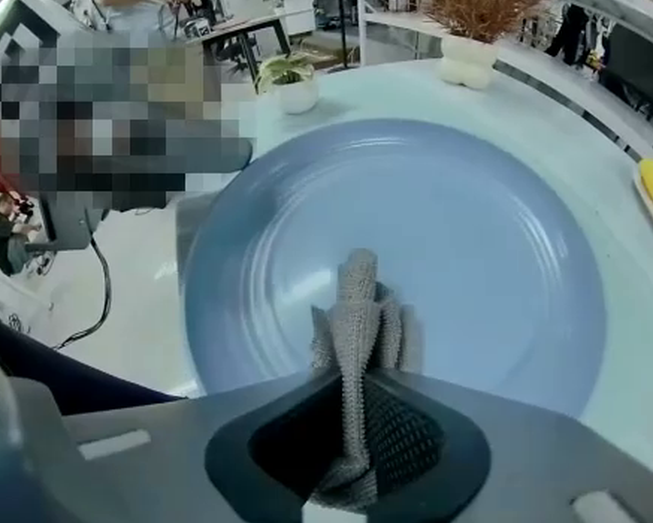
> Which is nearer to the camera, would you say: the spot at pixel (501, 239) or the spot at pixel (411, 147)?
The spot at pixel (501, 239)
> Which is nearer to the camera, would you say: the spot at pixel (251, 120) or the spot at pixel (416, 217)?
The spot at pixel (416, 217)
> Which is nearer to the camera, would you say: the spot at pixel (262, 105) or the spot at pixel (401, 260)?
The spot at pixel (401, 260)
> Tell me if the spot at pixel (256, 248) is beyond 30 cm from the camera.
Nope
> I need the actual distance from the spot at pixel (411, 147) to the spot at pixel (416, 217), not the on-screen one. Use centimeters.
7.2 cm
